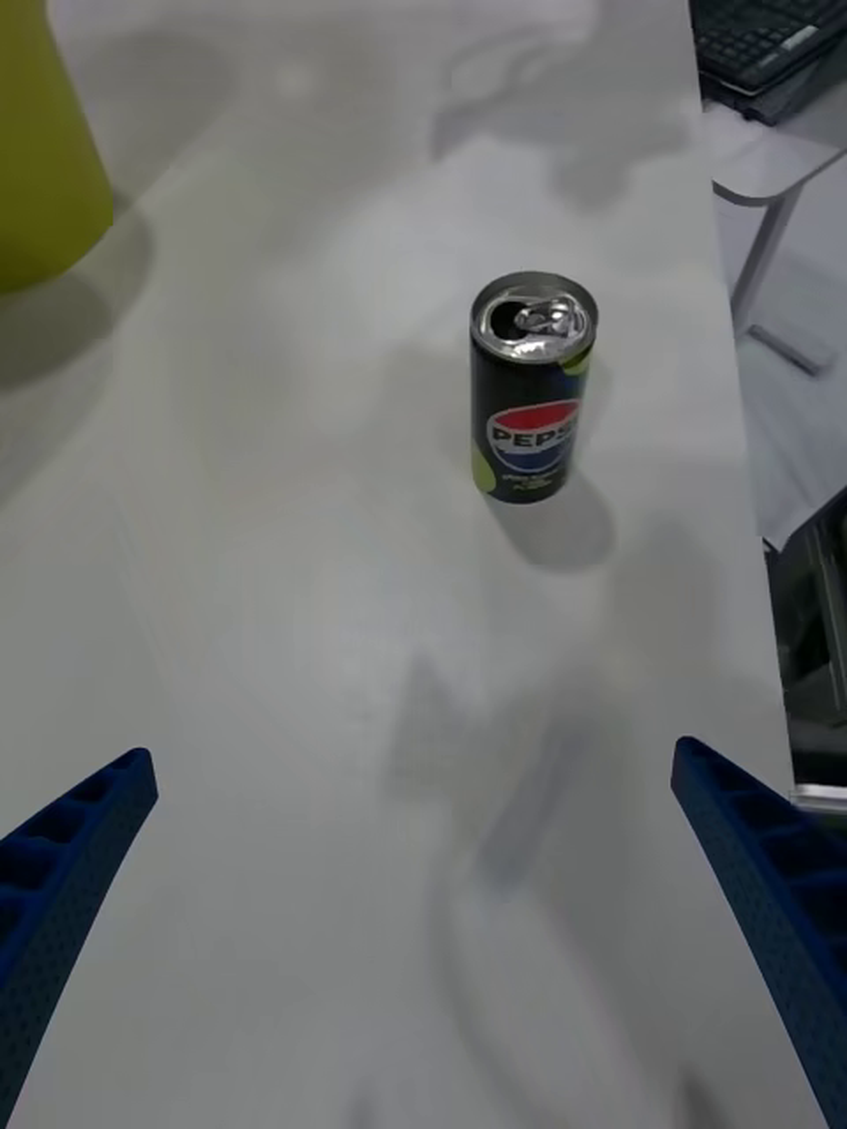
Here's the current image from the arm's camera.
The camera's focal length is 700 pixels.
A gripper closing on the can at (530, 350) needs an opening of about 48 millimetres.
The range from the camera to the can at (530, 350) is 275 millimetres.
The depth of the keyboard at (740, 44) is 816 millimetres.
